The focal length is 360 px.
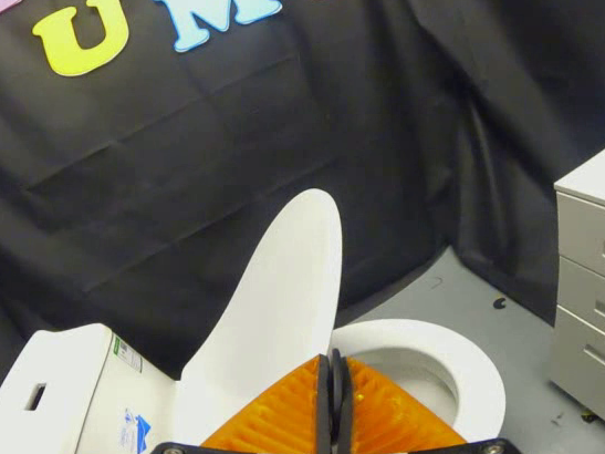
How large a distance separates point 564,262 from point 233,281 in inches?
36.77

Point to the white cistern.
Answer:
[47, 399]

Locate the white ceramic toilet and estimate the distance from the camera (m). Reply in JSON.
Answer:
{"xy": [473, 382], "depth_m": 0.333}

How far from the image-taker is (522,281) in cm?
97.6

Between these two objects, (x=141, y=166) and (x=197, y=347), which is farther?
(x=197, y=347)

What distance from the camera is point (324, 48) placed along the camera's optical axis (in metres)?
1.041

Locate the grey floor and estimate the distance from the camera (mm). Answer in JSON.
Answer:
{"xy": [507, 316], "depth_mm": 857}

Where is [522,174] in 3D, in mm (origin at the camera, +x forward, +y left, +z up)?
(985, -692, 185)

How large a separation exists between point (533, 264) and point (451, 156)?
0.532 metres

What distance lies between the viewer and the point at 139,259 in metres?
1.029

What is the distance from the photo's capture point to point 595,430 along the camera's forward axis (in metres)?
0.437

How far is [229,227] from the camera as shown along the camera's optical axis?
109.1cm

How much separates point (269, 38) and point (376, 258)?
36.22 inches

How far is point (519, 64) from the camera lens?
0.808 metres

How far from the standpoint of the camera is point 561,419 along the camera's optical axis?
0.517m

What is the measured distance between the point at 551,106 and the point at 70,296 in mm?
1575

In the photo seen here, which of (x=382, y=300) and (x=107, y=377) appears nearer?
(x=107, y=377)

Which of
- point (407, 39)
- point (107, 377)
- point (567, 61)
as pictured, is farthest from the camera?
point (407, 39)

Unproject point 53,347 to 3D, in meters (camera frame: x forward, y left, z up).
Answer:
(0.424, 0.380, -0.210)

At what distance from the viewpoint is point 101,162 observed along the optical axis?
0.945 meters
